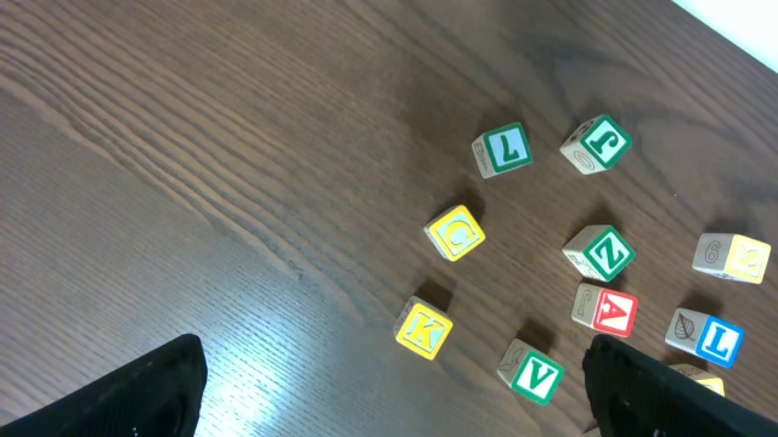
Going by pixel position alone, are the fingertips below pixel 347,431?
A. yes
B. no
B
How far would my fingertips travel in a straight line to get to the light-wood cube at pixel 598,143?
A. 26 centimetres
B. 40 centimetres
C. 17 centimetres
A
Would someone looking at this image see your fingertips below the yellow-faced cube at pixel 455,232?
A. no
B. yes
B
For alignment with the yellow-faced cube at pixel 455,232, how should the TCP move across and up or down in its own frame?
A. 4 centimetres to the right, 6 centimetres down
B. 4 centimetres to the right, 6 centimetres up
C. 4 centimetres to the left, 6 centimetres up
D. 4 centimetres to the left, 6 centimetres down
A
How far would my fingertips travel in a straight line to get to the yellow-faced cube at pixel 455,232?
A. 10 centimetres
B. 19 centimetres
B
